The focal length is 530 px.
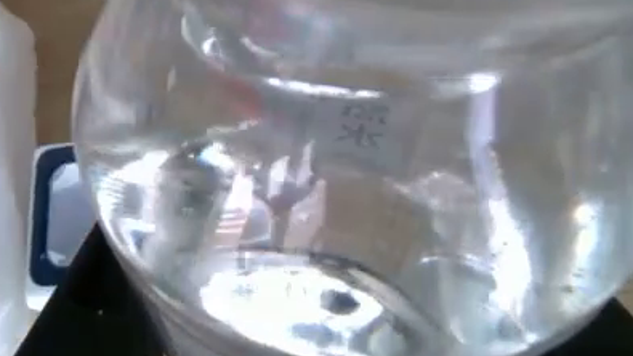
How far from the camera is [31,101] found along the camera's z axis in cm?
40.8

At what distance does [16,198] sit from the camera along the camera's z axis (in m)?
0.32

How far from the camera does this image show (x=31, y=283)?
29.8 centimetres

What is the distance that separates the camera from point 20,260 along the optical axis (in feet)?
0.99

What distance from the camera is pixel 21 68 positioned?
0.41 metres

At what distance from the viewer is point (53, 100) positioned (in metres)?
0.42

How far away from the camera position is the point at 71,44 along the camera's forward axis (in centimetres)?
44.4

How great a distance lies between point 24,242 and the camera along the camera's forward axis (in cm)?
30.8
